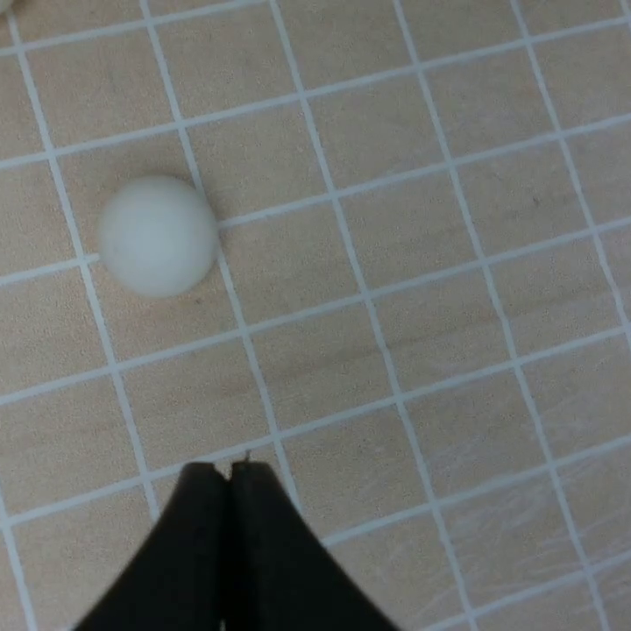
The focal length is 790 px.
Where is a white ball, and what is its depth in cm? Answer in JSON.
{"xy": [157, 230], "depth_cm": 24.7}
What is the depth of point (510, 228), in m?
0.303
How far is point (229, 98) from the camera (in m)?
0.293
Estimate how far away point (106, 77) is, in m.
0.287
